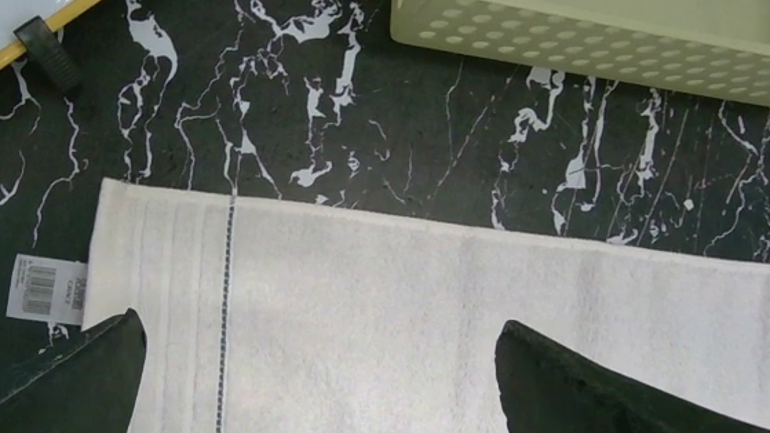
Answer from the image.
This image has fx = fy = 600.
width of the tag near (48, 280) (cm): 3.4
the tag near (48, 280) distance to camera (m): 0.283
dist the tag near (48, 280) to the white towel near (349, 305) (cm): 14.9
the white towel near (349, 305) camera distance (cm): 31.4
